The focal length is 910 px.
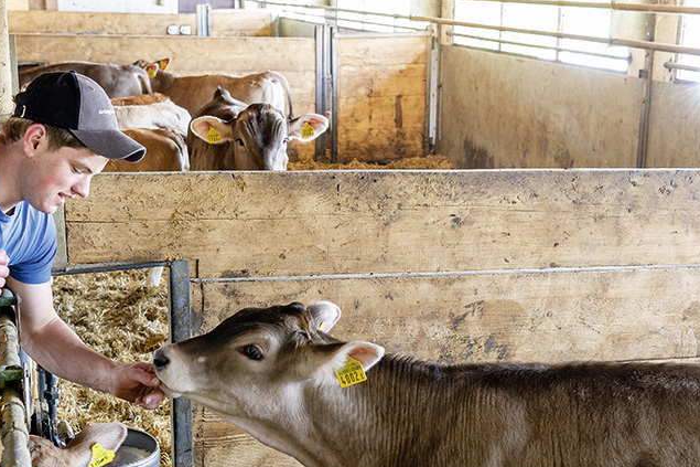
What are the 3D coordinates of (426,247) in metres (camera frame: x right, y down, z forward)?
(0.33, 0.06, 3.98)

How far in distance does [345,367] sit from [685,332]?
2004 mm

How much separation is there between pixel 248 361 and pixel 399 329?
1089 millimetres

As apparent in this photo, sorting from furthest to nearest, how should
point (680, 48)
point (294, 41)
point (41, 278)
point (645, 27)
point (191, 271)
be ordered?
point (294, 41) → point (645, 27) → point (680, 48) → point (191, 271) → point (41, 278)

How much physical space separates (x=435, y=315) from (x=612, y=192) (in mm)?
948

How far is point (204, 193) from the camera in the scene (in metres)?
3.72

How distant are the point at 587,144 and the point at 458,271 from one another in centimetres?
595

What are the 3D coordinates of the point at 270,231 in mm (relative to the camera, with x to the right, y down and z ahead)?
(-334, -9, 3808)

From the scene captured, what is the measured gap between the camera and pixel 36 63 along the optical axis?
11.5 metres

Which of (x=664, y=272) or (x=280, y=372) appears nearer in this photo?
(x=280, y=372)

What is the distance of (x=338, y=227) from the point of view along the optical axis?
12.7 feet

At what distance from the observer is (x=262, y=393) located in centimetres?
318

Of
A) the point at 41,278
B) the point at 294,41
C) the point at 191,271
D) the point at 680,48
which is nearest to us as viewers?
the point at 41,278

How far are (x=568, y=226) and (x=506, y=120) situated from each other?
7.40 m

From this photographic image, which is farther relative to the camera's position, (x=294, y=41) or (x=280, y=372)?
(x=294, y=41)

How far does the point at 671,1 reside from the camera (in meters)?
8.26

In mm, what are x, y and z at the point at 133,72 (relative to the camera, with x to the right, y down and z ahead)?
(-2741, -2040, 11478)

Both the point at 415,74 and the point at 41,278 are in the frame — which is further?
the point at 415,74

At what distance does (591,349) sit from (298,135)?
187 inches

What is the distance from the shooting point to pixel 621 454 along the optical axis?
315cm

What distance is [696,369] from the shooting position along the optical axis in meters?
3.30

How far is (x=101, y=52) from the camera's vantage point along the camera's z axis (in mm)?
12266

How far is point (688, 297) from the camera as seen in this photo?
4.30 metres
